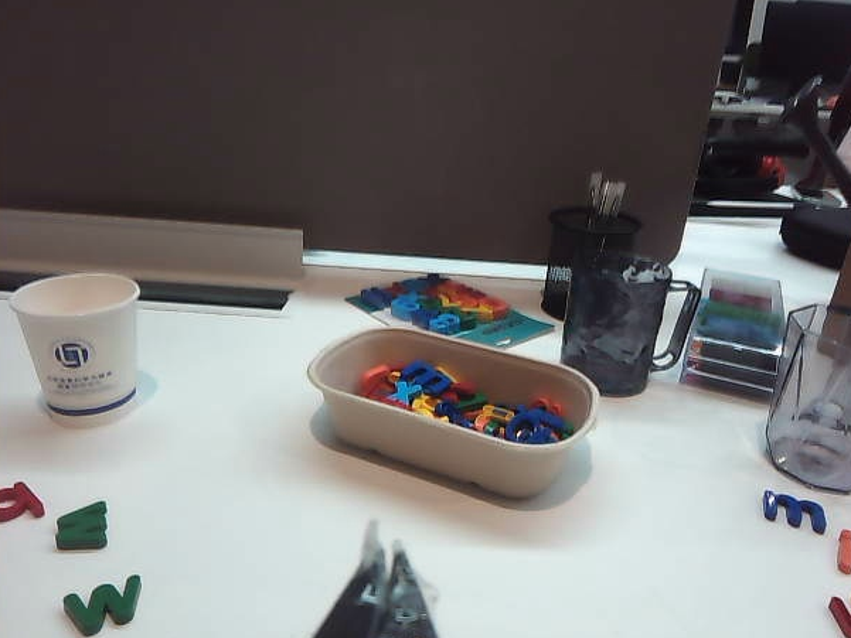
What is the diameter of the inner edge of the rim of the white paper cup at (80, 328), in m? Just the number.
0.07
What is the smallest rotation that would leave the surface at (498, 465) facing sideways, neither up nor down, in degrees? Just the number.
16
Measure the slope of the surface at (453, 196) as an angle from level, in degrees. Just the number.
87
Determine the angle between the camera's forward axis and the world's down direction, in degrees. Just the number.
66
